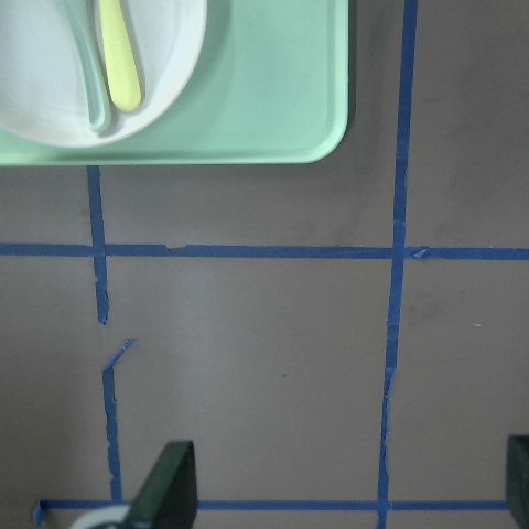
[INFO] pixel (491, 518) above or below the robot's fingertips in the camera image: below
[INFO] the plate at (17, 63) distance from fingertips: 378 mm
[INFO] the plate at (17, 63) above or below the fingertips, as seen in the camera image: above
